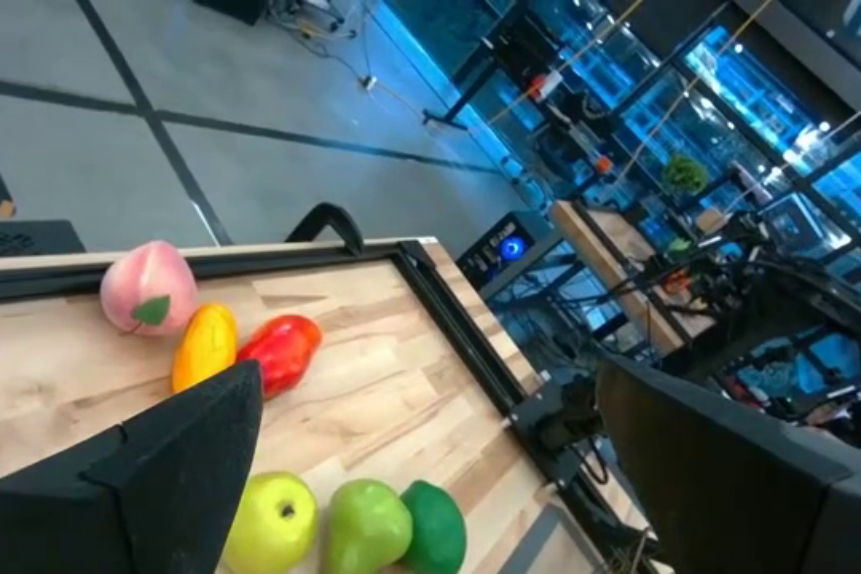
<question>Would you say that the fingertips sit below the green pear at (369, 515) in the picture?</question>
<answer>no</answer>
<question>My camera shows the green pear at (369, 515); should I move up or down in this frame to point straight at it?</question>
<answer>down</answer>
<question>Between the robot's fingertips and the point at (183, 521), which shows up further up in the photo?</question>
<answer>the robot's fingertips</answer>
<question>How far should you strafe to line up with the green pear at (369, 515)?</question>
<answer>left: 2.3 centimeters</answer>
